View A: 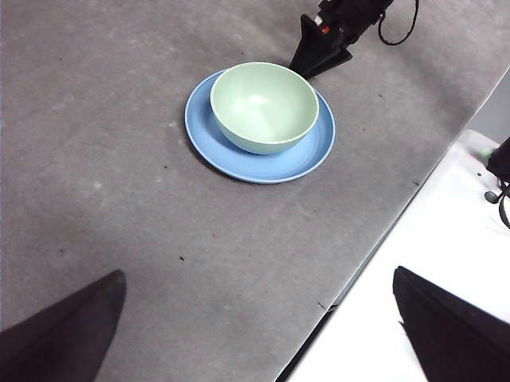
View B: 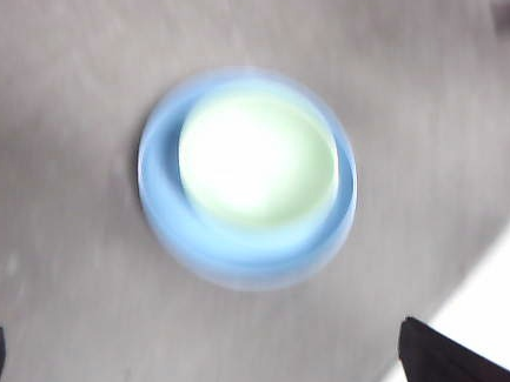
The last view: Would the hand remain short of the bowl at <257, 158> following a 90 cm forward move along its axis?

no

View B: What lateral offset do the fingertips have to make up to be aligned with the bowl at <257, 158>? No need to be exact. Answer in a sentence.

In the left-right direction, the bowl at <257, 158> is displaced from the claw by 5 cm right.

